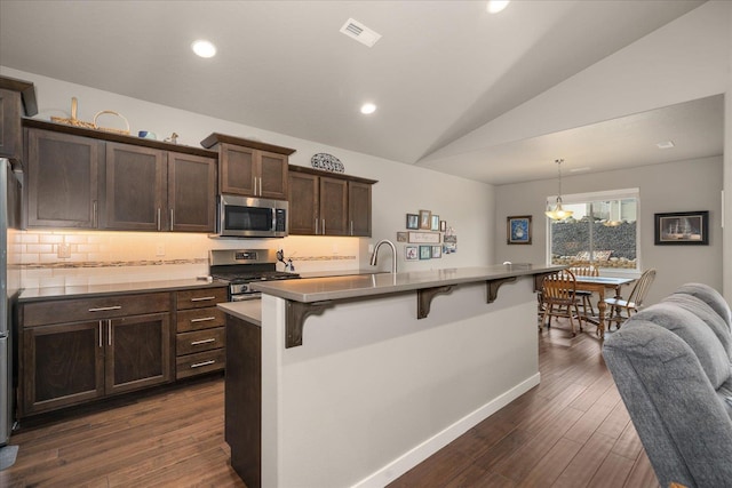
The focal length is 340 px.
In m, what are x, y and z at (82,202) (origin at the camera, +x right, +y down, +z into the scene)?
(-2.24, -0.33, 2.72)

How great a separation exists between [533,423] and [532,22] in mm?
3327

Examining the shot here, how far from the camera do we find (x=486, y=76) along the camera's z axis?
12.1 ft

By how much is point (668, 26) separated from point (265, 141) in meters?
4.29

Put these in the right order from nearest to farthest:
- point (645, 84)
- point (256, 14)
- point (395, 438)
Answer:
point (395, 438), point (256, 14), point (645, 84)

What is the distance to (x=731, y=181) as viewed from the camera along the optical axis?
9.29 ft

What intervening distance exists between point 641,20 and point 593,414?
355 cm

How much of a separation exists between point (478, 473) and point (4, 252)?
10.0 ft

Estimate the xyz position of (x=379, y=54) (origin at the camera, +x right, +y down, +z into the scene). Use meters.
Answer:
(0.12, -1.79, 3.25)

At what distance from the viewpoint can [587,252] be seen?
6.49 meters

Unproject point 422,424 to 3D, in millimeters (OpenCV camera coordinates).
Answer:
(336, 1071, 2043)

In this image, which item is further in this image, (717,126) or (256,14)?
(717,126)

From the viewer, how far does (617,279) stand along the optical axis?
5105 millimetres

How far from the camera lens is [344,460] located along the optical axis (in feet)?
5.48

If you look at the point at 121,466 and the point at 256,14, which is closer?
the point at 121,466

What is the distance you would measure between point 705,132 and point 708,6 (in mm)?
1485

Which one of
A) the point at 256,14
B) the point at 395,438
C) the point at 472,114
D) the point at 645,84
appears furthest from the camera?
the point at 472,114

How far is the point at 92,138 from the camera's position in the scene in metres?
2.76

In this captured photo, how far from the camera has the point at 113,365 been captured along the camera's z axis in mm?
2658

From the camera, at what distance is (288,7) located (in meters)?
2.64

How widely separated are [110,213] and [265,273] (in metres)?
1.50

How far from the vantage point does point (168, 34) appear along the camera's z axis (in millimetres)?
2658

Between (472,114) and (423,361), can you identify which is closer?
(423,361)
